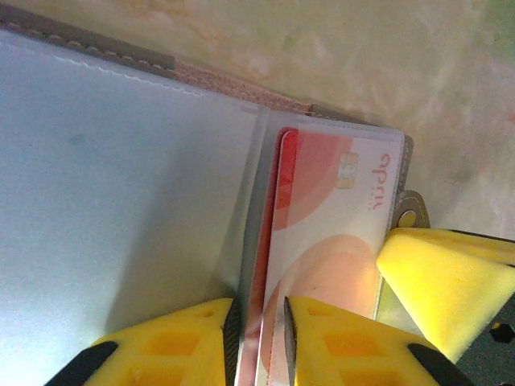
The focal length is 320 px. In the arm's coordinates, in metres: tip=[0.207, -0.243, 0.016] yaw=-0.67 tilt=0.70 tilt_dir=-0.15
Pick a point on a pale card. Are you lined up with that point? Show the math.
Pale card: pixel (330, 241)
Where the gripper would land if lowered straight down: (261, 291)
Error right in the image ≈ 0.023 m
Error up in the image ≈ 0.012 m
Image right, in the arm's axes = (cos(yaw), sin(yaw)) = (cos(-0.67), sin(-0.67)) = (0.784, -0.621)
Image up, in the arm's axes = (-sin(yaw), cos(yaw)) = (0.621, 0.784)
Move = error right * image right + error up * image up = 0.023 * (0.784, -0.621) + 0.012 * (0.621, 0.784) = (0.025, -0.005) m
New position = tip + move = (0.207, -0.243) + (0.025, -0.005) = (0.232, -0.248) m
Distance to move = sqrt(0.025^2 + (-0.005)^2) = 0.025 m
Lined up (within 0.02 m)? 0.025 >= 0.02, so no
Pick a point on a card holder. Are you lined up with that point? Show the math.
Card holder: pixel (121, 202)
Where the gripper would land if lowered straight down: (261, 291)
Error right in the image ≈ -0.038 m
Error up in the image ≈ 0.031 m
Image right, in the arm's axes = (cos(yaw), sin(yaw)) = (cos(-0.67), sin(-0.67)) = (0.784, -0.621)
Image up, in the arm's axes = (-sin(yaw), cos(yaw)) = (0.621, 0.784)
Move = error right * image right + error up * image up = -0.038 * (0.784, -0.621) + 0.031 * (0.621, 0.784) = (-0.011, 0.048) m
New position = tip + move = (0.207, -0.243) + (-0.011, 0.048) = (0.196, -0.195) m
Distance to move = sqrt((-0.011)^2 + 0.048^2) = 0.049 m
Lined up (within 0.02 m)? 0.049 >= 0.02, so no
